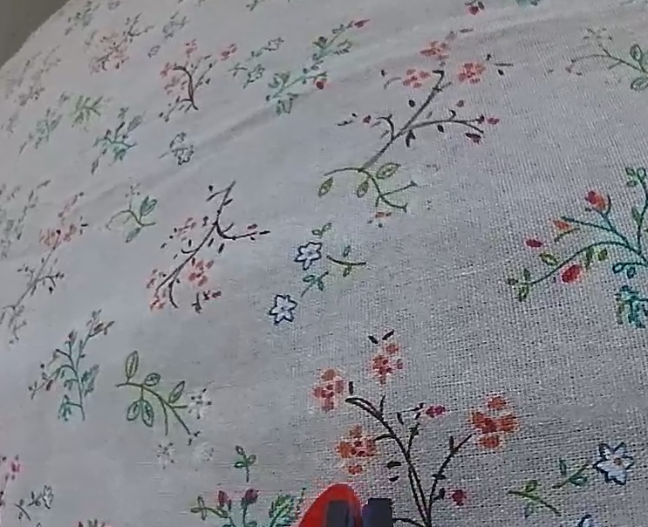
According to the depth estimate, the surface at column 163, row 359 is 179 millimeters from the camera.
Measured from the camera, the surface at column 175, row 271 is 196 millimeters away.
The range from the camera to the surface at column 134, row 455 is 169 millimeters.
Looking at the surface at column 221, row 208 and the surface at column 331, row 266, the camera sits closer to the surface at column 331, row 266.
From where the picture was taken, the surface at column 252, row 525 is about 137 millimeters away.
